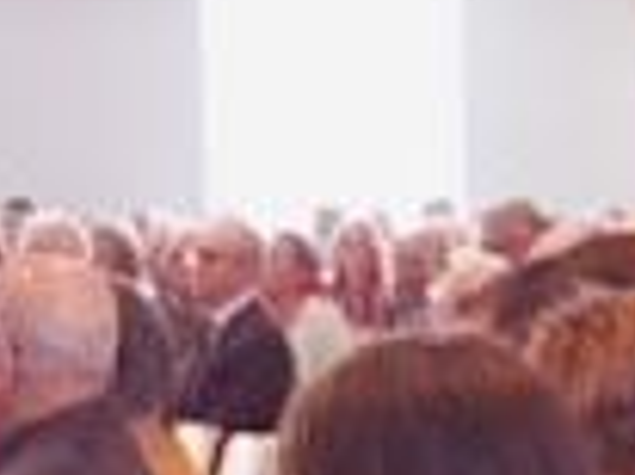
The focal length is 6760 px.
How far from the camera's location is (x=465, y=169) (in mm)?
22940

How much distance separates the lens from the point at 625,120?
75.5 feet

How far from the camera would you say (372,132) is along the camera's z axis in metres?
23.3

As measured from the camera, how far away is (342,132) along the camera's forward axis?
23284 millimetres

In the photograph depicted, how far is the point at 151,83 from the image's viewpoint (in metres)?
22.6

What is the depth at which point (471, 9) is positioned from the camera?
22746mm

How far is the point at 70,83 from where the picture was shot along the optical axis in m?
22.5

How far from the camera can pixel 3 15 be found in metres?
22.4
